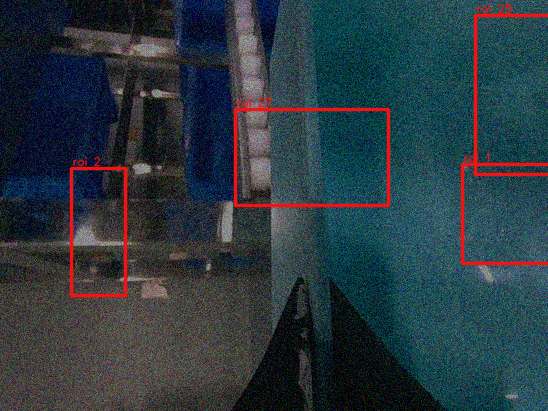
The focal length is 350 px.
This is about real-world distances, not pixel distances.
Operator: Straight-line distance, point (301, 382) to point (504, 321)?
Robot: about 18.7 centimeters
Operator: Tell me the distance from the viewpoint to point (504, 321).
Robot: about 19.8 centimeters
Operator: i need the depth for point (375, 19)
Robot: about 18.9 centimeters
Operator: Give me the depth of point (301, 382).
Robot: about 6.4 centimeters
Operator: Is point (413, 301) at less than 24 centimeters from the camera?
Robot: yep
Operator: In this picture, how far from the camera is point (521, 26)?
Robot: about 20.4 centimeters
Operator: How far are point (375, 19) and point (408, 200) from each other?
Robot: about 10.4 centimeters
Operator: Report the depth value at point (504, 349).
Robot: about 19.3 centimeters
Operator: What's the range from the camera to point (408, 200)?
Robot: about 20.7 centimeters
